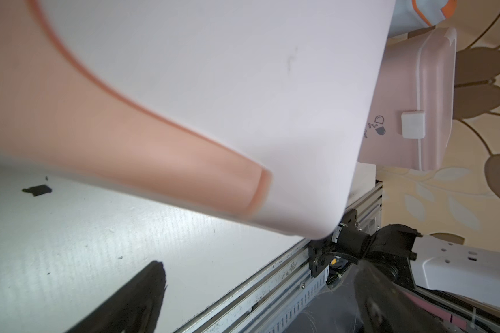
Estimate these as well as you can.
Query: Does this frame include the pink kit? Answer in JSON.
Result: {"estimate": true}
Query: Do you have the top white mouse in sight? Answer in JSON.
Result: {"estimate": false}
